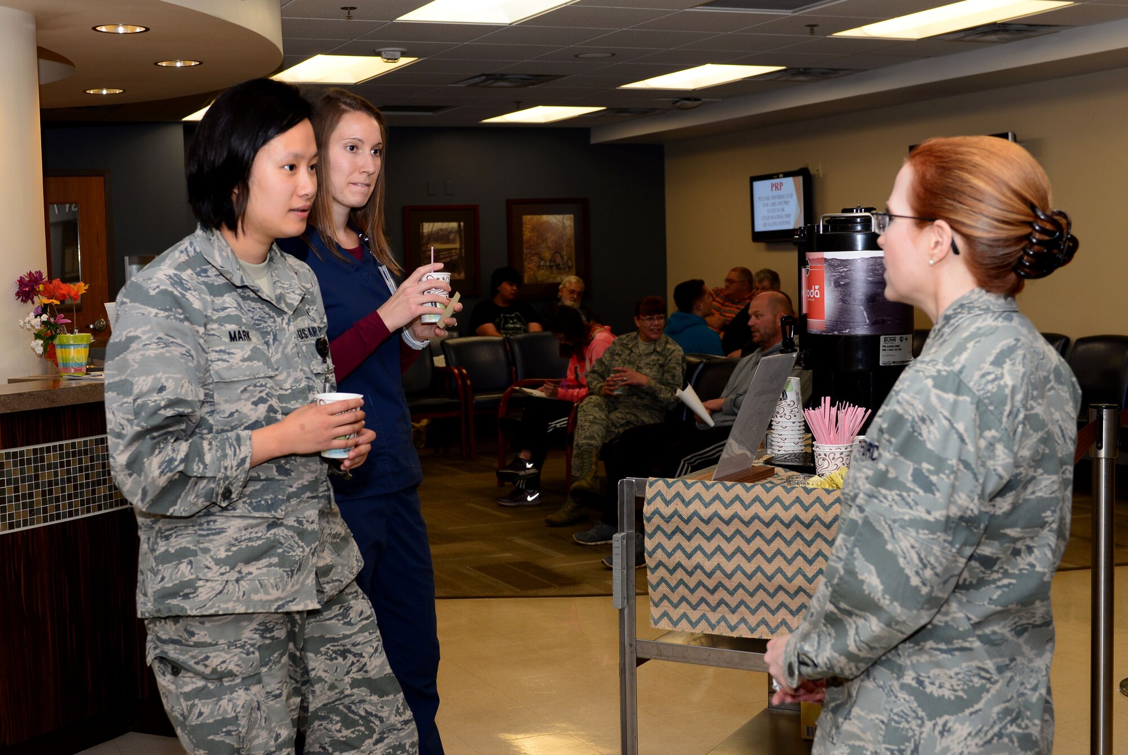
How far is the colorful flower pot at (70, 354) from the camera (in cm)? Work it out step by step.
Edge pixels: (76, 332), (76, 374)
Physical size ≈ 16.4 cm
Apparent size = 374 - 332 = 42 px
Focal length ≈ 1080 px
Distance = focal length × physical size / apparent size = 1080 × 16.4 / 42 = 421.7 cm
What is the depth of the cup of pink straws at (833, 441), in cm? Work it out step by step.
Edge pixels: (827, 396), (827, 475)
Physical size ≈ 17.5 cm
Apparent size = 475 - 396 = 79 px
Distance = focal length × physical size / apparent size = 1080 × 17.5 / 79 = 239.2 cm
